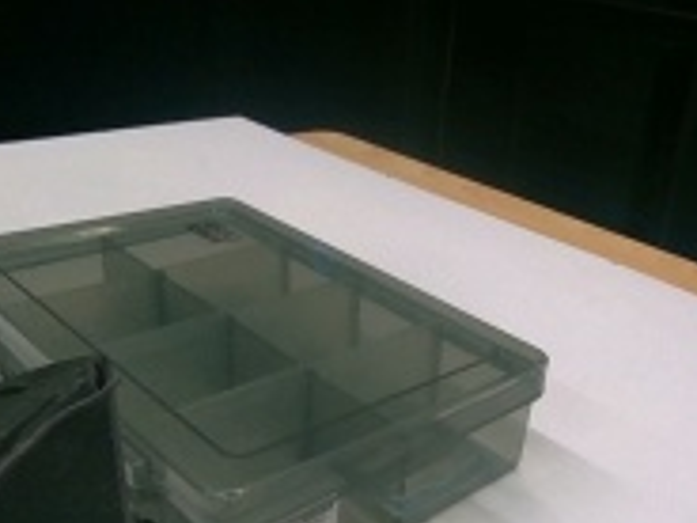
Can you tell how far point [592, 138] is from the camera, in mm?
1603 mm

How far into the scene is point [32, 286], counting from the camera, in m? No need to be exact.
0.36 m

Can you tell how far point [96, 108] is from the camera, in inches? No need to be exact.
37 in

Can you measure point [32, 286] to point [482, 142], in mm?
1429 mm

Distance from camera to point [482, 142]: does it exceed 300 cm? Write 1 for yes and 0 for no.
0

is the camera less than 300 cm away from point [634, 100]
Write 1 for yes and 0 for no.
1

